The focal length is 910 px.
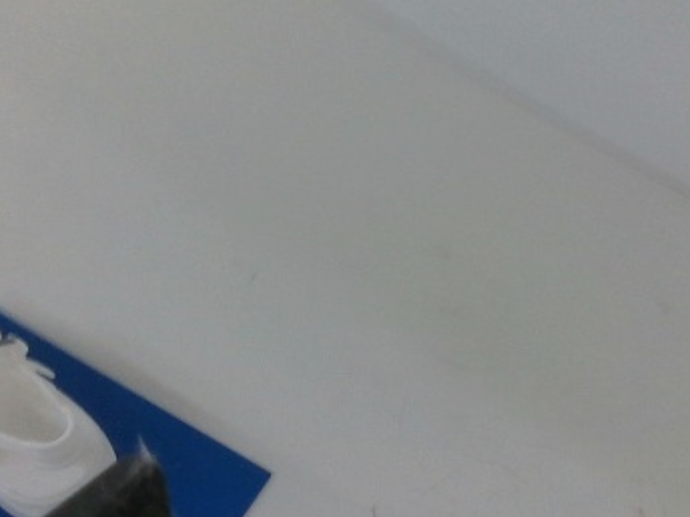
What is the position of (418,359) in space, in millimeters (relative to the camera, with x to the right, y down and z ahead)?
(39, 54, 479)

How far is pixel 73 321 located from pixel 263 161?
13.7 centimetres

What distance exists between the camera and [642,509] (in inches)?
17.57

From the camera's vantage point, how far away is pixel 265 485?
1.391 feet

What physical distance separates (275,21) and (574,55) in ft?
0.603

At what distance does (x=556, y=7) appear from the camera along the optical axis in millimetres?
526

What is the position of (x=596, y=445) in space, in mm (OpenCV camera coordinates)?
(131, 98, 465)

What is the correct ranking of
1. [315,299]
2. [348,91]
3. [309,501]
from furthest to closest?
[348,91] → [315,299] → [309,501]

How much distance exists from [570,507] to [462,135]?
229 mm

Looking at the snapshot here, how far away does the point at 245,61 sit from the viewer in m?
0.544

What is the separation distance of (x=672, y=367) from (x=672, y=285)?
5.8 cm

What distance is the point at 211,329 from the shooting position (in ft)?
1.498

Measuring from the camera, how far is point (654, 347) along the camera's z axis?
511mm

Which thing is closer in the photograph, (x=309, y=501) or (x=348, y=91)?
(x=309, y=501)

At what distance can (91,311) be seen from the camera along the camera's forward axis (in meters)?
0.443

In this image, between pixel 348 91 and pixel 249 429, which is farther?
pixel 348 91

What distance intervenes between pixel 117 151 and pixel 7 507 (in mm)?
194

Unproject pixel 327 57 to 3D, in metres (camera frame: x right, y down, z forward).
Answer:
(-0.010, -0.123, 0.559)

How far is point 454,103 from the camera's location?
0.559m

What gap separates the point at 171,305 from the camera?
0.458m

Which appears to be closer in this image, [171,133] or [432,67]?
[171,133]

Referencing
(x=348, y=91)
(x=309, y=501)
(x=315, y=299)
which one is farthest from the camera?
(x=348, y=91)

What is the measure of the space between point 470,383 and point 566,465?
2.54 inches
